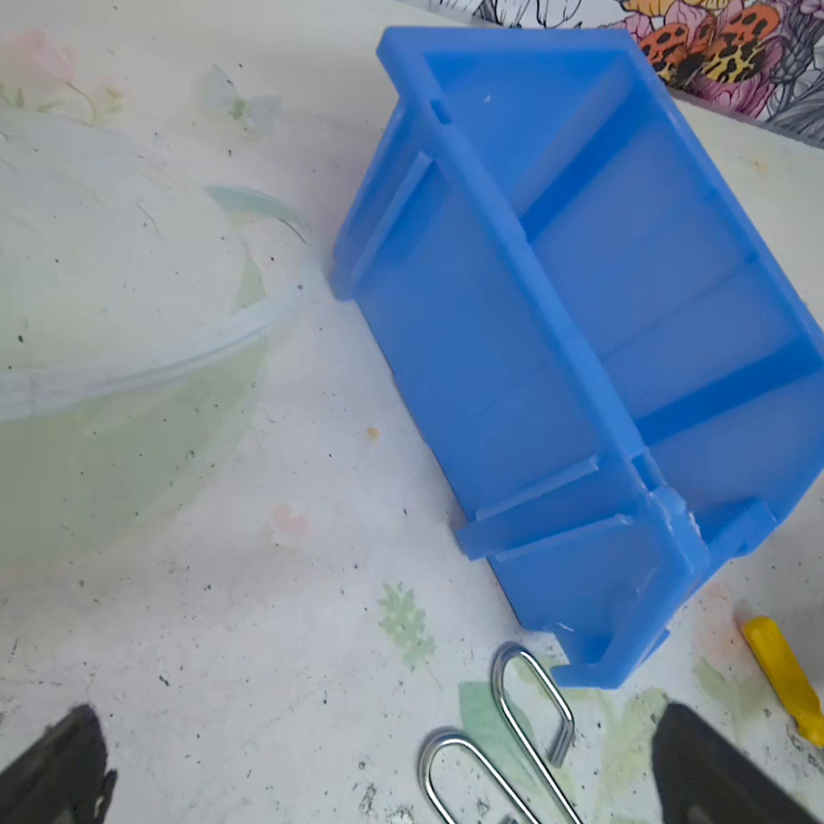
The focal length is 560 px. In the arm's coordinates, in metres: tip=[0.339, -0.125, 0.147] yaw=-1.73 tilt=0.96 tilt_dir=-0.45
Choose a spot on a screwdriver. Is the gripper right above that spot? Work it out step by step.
Screwdriver: pixel (765, 640)
Going straight down, the gripper lands at: (241, 724)
Offset right in the image ≈ 0.284 m
Offset up in the image ≈ 0.034 m
Image right, in the arm's axes = (cos(yaw), sin(yaw)) = (cos(-1.73), sin(-1.73)) = (-0.159, -0.987)
Image up, in the arm's axes = (-sin(yaw), cos(yaw)) = (0.987, -0.159)
Move = offset right * image right + offset up * image up = 0.284 * (-0.159, -0.987) + 0.034 * (0.987, -0.159) = (-0.012, -0.286) m
New position = tip + move = (0.339, -0.125) + (-0.012, -0.286) = (0.327, -0.411) m
Distance to move = sqrt((-0.012)^2 + (-0.286)^2) = 0.286 m
Lined up (within 0.02 m)? 0.286 >= 0.02, so no
